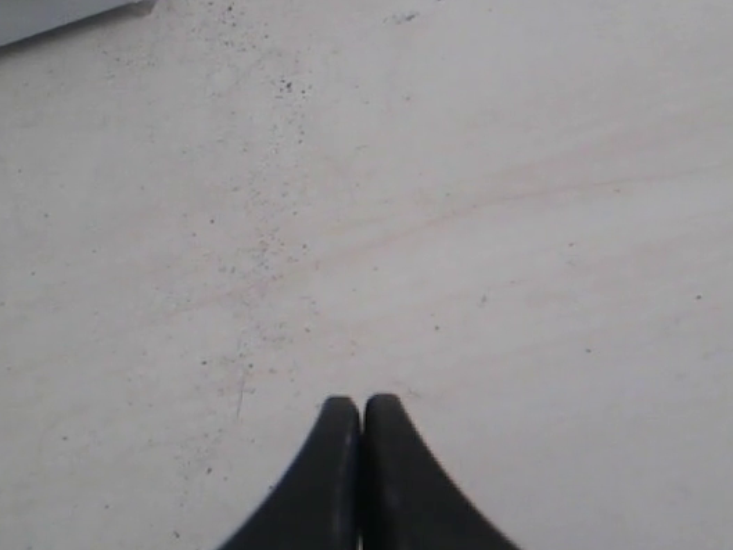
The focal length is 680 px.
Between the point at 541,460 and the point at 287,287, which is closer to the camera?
the point at 541,460

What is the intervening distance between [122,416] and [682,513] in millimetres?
151

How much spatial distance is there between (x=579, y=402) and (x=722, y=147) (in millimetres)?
82

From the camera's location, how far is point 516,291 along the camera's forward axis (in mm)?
189

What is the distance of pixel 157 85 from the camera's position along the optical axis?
9.08 inches

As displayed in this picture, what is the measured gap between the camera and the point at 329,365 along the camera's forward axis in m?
0.19

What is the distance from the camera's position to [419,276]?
195 mm

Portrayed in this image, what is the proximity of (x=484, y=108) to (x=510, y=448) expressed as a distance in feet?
0.33

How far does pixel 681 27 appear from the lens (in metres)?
0.20

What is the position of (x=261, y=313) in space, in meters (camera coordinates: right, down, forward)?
(-0.031, 0.011, 0.200)

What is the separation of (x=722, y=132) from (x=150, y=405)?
17.9 cm

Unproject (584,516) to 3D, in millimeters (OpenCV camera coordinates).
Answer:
(53, 59, 170)

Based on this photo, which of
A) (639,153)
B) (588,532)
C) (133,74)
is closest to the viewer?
(588,532)

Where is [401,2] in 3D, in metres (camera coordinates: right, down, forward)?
(0.011, -0.089, 0.223)

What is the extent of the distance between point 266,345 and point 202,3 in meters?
0.12

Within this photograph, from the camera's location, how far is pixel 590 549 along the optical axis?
0.550 feet

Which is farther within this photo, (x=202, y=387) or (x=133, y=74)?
(x=133, y=74)

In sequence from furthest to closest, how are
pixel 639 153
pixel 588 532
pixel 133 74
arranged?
pixel 133 74, pixel 639 153, pixel 588 532

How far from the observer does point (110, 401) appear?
201 millimetres

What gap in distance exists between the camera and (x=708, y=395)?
6.80 inches

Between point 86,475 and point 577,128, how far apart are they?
0.566 ft

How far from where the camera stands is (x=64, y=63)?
24.0cm

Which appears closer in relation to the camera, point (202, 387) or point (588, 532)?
point (588, 532)
